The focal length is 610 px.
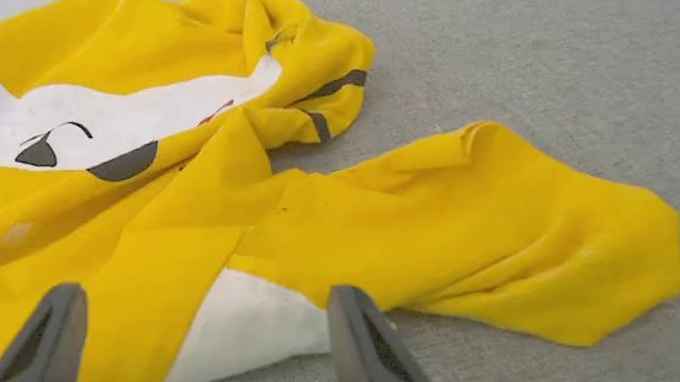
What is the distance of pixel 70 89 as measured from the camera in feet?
1.011

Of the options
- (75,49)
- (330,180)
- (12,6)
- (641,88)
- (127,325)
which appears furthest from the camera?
(12,6)

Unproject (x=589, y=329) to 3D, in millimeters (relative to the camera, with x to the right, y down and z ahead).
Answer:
(67, 39, 183)

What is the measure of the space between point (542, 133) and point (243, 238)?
0.427 feet

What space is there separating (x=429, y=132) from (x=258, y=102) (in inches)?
2.73

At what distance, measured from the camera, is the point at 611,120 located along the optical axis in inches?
10.19

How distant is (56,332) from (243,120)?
5.74 inches

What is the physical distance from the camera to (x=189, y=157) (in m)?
0.230

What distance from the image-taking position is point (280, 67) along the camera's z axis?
26.0cm

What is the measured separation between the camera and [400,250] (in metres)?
0.186

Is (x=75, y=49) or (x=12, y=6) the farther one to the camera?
(x=12, y=6)

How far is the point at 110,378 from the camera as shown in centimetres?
15.7

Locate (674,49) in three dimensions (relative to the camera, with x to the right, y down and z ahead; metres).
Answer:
(0.142, -0.061, 0.300)

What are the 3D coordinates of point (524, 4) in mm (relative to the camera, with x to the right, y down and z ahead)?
(93, -97, 348)

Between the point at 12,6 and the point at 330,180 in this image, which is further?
the point at 12,6

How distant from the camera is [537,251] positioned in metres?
0.184

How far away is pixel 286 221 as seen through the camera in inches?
7.79

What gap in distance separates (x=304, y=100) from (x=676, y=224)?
0.135m

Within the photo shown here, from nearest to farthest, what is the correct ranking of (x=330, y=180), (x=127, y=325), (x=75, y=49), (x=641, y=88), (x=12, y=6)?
(x=127, y=325)
(x=330, y=180)
(x=641, y=88)
(x=75, y=49)
(x=12, y=6)

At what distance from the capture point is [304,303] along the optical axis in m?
0.169

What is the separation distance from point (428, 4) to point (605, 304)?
0.222 m

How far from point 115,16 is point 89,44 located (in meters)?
0.022

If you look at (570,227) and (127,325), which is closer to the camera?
(127,325)
